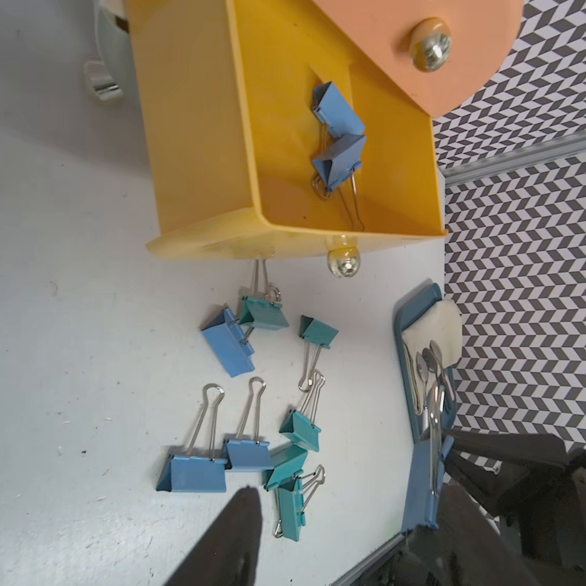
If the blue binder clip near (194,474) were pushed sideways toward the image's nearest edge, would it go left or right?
left
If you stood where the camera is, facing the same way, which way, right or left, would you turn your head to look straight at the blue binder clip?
left
